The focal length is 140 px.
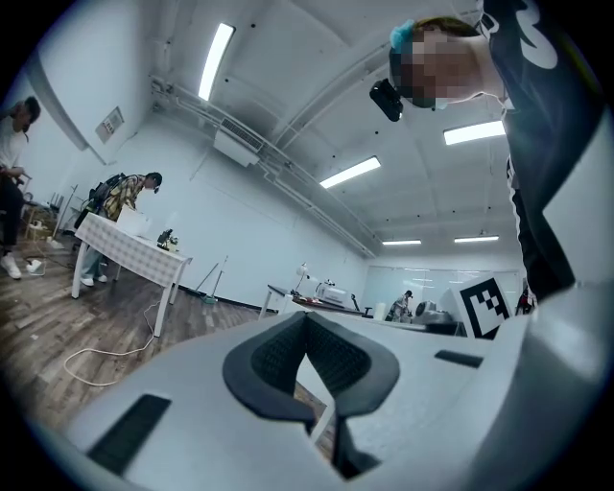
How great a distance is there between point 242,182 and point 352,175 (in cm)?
239.1

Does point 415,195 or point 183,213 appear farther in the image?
point 415,195

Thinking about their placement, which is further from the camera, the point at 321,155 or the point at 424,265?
the point at 424,265

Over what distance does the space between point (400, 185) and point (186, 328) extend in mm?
4814

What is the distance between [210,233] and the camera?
2.625 metres

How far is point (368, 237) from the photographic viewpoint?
5852mm

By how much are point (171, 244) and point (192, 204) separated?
62.31 inches

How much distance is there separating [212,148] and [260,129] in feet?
3.784

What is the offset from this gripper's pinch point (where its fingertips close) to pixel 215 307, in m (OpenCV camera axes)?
(-1.630, 1.128, 2.133)

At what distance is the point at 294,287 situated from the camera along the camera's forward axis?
12.418 feet

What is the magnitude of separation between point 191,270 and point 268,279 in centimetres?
168.9

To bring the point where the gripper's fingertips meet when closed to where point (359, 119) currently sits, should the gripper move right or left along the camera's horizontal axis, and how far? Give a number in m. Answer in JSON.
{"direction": "right", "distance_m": 0.940}

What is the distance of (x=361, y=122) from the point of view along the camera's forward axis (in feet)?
6.657

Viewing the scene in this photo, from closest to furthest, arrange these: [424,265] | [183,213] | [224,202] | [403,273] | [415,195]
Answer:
1. [183,213]
2. [224,202]
3. [415,195]
4. [424,265]
5. [403,273]

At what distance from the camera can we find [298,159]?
131.27 inches

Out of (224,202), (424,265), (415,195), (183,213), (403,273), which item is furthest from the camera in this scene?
(403,273)

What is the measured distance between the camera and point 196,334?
1.194 metres

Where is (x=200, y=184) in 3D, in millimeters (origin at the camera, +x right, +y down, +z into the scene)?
(-2154, -1187, 2470)

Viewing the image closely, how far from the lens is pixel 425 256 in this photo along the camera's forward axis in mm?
4267

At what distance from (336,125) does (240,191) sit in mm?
2419

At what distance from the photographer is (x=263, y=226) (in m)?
3.347

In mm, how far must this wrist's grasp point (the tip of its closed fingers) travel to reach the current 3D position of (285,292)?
1627

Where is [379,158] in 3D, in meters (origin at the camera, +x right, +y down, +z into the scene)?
(1.589, -1.791, 2.640)

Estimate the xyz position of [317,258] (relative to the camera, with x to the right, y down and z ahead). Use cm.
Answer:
(36.2, 49.0, 433.3)

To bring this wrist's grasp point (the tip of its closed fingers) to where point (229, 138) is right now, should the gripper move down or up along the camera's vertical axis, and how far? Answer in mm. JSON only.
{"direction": "up", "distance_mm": 1994}

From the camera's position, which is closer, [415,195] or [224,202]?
[224,202]

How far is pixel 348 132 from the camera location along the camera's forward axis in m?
2.316
